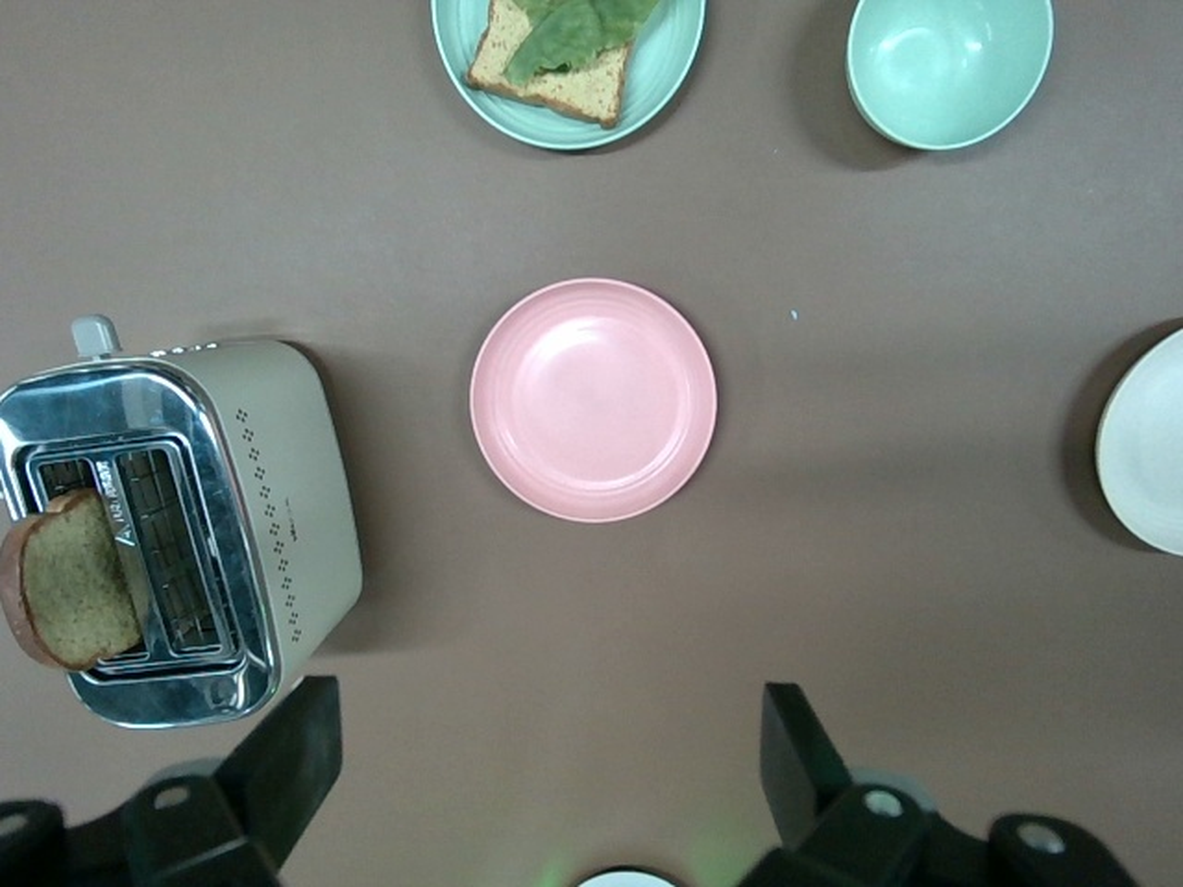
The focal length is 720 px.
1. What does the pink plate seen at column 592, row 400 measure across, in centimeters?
The pink plate seen at column 592, row 400 has a width of 20.0 cm.
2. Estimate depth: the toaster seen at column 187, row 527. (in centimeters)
Along the camera's viewing axis, the toaster seen at column 187, row 527 is 47.3 cm out.
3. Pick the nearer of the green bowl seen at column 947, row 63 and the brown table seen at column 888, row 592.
The nearer to the camera, of the green bowl seen at column 947, row 63 and the brown table seen at column 888, row 592, is the green bowl.
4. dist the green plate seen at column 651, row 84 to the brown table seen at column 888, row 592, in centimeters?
The green plate seen at column 651, row 84 and the brown table seen at column 888, row 592 are 45.7 cm apart.
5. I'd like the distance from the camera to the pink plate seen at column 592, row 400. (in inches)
The estimated depth of the pink plate seen at column 592, row 400 from the camera is 23.5 in.
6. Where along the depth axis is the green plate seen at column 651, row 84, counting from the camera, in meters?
The camera is separated from the green plate seen at column 651, row 84 by 0.531 m.
